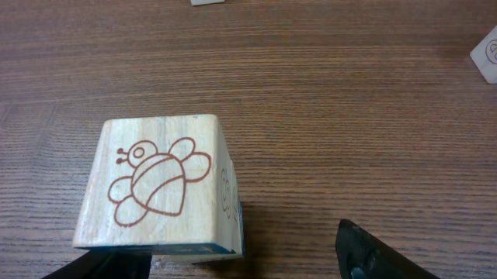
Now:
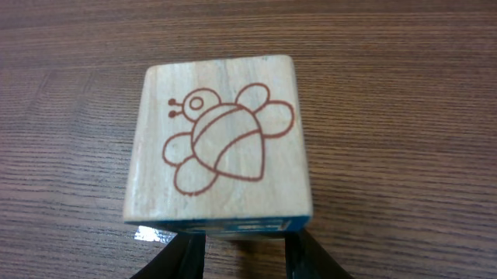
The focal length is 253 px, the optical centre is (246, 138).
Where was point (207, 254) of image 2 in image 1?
[170, 275]
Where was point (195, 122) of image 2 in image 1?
[136, 167]
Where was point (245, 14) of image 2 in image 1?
[203, 48]
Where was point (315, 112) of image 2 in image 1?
[267, 137]
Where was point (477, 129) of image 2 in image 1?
[400, 144]
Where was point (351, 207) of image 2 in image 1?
[299, 220]
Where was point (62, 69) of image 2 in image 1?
[24, 103]
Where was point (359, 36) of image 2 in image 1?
[304, 66]
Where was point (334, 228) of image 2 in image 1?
[285, 240]
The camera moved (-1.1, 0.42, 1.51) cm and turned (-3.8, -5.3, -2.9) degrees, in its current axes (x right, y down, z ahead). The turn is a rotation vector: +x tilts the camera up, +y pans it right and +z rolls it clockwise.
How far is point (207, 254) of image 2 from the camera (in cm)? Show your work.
Same point in image 1: (170, 275)
Lens distortion: small
Corrected for the turn = (170, 275) rotated by (3.8, 5.3, 2.9) degrees = (191, 248)
Disparity in x = 191 - 207 = -16 px
Pixels from centre = 191 - 246 = -55 px
Depth = (focal length * move right - pixels from centre * move ahead) / disparity = (253 * (-1.1) - (-55) * 1.51) / (-16) = (-278.3 - (-83.05)) / (-16) = -195.25 / (-16) = 12.2 cm
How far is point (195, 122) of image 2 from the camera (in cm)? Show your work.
Same point in image 1: (136, 167)
Lens distortion: small
Corrected for the turn = (136, 167) rotated by (3.8, 5.3, 2.9) degrees = (162, 145)
Disparity in x = 162 - 195 = -33 px
Pixels from centre = 162 - 246 = -84 px
Depth = (focal length * move right - pixels from centre * move ahead) / disparity = (253 * (-1.1) - (-84) * 1.51) / (-33) = (-278.3 - (-126.84)) / (-33) = -151.46 / (-33) = 4.6 cm
